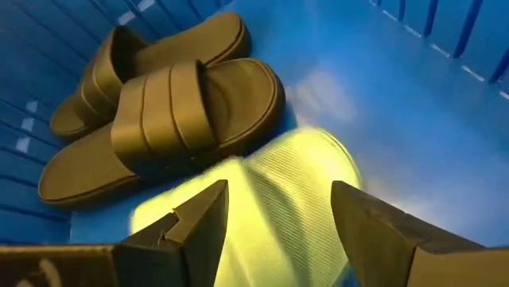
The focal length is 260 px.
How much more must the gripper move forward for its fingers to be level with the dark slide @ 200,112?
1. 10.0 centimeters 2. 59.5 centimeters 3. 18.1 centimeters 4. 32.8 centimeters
1
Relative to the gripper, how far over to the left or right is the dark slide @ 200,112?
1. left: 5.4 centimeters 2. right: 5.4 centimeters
1
